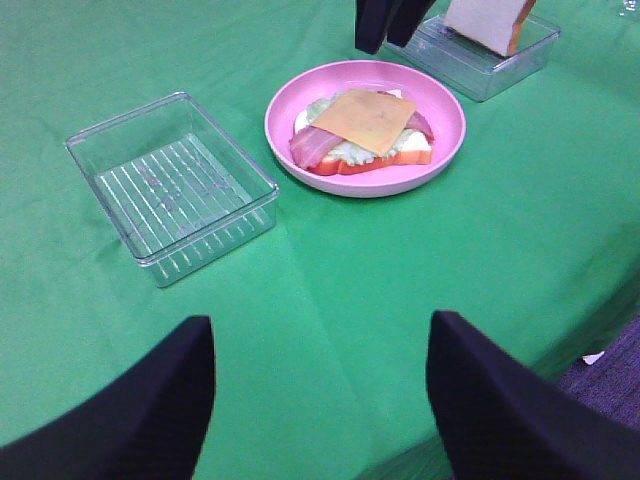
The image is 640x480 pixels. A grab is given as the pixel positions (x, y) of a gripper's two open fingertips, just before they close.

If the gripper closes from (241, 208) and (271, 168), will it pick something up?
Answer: No

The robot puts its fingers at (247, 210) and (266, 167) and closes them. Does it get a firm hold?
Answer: No

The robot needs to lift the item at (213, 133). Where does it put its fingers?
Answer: [[87, 226], [129, 202]]

